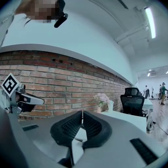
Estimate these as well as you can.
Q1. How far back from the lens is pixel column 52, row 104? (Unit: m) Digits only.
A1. 0.390

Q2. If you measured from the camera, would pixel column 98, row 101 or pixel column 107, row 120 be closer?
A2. pixel column 107, row 120

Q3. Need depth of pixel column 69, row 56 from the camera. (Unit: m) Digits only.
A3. 0.520

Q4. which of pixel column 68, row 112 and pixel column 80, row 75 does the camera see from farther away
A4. pixel column 80, row 75

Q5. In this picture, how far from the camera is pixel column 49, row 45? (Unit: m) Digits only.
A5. 0.298

